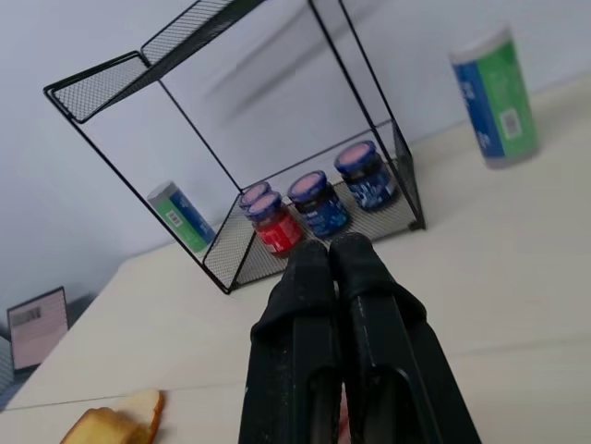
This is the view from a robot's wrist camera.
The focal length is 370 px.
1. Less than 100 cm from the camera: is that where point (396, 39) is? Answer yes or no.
yes
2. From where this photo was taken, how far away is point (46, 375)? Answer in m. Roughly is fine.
0.65 m
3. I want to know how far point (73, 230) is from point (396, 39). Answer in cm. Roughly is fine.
82 cm
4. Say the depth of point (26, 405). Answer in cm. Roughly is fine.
60 cm
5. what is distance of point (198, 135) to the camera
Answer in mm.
631 mm
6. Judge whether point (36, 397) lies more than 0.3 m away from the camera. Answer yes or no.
yes
